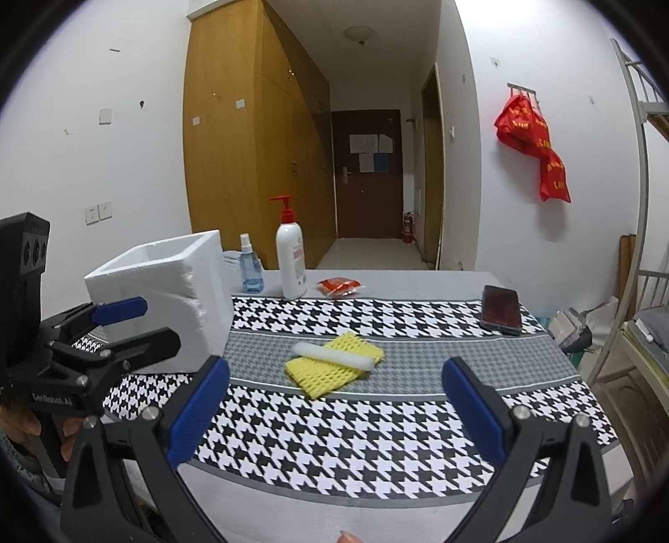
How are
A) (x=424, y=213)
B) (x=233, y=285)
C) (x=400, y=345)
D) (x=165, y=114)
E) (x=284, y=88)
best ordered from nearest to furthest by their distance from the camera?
(x=400, y=345)
(x=233, y=285)
(x=165, y=114)
(x=284, y=88)
(x=424, y=213)

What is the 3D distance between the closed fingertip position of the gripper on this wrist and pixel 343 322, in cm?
29.0

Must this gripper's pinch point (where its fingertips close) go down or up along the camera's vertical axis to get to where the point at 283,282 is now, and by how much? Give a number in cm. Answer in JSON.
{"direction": "up", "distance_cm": 4.0}

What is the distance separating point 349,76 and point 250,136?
278.9 cm

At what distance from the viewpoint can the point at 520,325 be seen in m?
0.336

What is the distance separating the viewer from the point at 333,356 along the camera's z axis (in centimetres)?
30.7

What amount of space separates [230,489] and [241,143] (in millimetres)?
1656

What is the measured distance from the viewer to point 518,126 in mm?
833

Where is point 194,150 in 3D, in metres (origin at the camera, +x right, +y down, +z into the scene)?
(-0.964, -0.921, 1.389)

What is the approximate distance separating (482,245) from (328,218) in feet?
8.202

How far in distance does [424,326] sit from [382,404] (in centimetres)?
17.6

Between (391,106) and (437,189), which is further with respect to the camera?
(391,106)

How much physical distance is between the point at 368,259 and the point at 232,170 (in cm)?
202.0

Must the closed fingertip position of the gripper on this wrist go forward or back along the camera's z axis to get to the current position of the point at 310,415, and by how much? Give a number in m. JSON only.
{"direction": "forward", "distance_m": 0.117}

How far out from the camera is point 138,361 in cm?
10.1

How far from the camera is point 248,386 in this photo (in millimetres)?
286

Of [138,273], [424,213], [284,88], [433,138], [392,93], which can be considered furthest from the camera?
[392,93]

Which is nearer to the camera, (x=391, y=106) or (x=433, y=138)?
(x=433, y=138)

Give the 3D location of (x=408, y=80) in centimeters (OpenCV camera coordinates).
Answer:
(111.7, -311.2, 286.8)

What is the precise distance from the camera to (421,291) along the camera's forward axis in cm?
50.2

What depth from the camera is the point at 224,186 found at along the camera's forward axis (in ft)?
4.825

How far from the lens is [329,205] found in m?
3.517

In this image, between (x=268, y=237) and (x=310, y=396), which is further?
(x=268, y=237)

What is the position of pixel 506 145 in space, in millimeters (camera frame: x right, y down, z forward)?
(909, -740, 985)

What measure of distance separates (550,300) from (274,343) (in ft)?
5.736

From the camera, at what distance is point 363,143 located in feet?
11.322

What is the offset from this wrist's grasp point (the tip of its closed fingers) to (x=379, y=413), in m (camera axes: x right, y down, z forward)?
(0.046, 0.100, 0.113)
